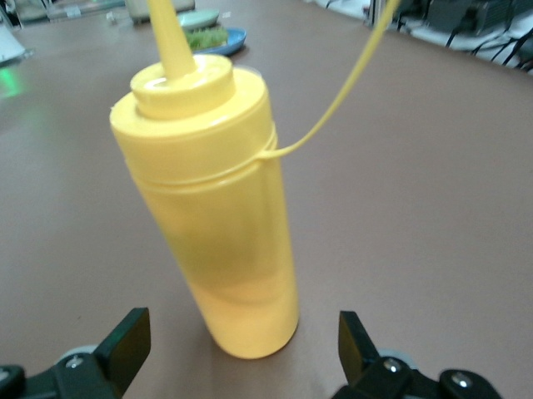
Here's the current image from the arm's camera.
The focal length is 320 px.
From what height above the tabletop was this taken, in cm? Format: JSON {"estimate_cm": 20.8}
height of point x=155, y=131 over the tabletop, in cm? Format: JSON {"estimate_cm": 16.3}
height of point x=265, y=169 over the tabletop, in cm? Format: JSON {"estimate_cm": 13.7}
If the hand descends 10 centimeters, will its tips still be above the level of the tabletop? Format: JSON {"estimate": false}
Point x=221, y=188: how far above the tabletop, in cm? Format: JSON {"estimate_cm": 14.0}
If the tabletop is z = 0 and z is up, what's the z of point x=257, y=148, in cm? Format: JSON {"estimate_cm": 14.7}
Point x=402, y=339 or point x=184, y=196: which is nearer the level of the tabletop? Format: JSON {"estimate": "point x=402, y=339"}
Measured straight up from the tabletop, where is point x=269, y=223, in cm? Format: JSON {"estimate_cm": 10.9}
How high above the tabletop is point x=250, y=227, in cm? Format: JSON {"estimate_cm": 11.4}
